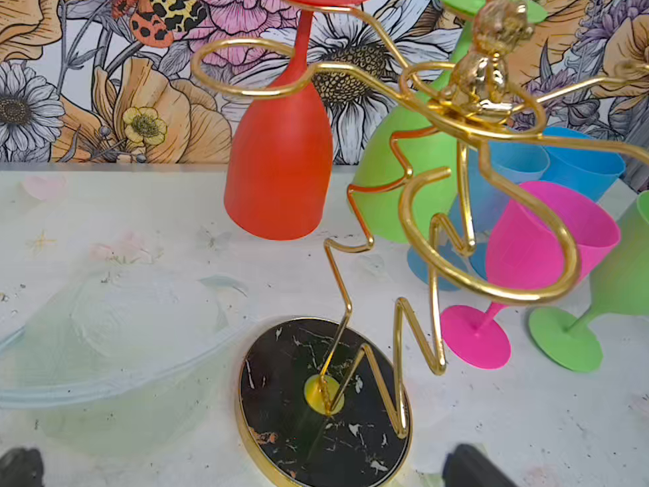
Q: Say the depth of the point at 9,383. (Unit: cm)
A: approximately 35.0 cm
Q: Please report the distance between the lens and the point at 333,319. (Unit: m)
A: approximately 0.494 m
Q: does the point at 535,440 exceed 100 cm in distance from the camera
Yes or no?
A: no
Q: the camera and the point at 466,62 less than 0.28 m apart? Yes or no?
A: yes
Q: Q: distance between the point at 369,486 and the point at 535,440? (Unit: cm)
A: approximately 18.2 cm
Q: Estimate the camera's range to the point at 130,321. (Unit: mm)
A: approximately 423 mm
